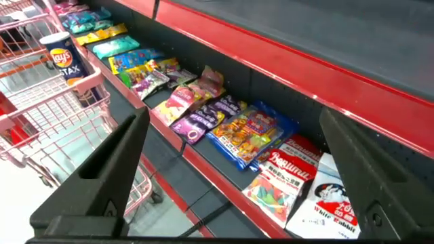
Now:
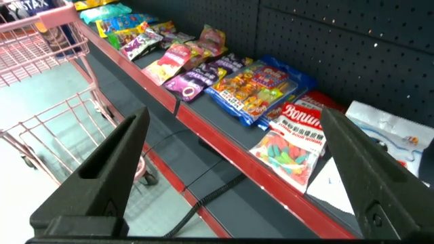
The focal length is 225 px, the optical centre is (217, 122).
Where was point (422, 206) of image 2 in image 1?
on the gripper
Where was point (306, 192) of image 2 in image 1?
[285, 228]
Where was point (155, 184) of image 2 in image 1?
[160, 202]
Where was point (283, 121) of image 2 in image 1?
[269, 167]
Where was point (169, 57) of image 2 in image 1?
[176, 100]
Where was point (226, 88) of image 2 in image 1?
[224, 134]
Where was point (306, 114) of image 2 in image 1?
[287, 162]
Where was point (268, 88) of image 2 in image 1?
[259, 134]
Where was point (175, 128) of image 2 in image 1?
hidden
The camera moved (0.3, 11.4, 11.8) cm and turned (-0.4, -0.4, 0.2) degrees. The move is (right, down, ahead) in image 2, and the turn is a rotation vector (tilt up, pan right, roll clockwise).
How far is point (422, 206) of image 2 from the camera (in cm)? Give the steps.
In image 1: it moves with the camera, so can't triangulate
Depth ~ 6.9 cm
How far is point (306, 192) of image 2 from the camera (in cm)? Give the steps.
In image 1: (285, 228)
Lens distortion: small
Without the rotation = (285, 228) rotated by (0.4, 0.4, -0.2) degrees = (287, 226)
Disparity in y = 226 - 192 = 34 px
Pixels from centre = 226 - 122 = 104 px
Depth = (focal length * move down - pixels from centre * move ahead) / disparity = (225 * 11.4 - 104 * 11.8) / 34 = (2565 - 1227.2) / 34 = 1337.8 / 34 = 39.3 cm
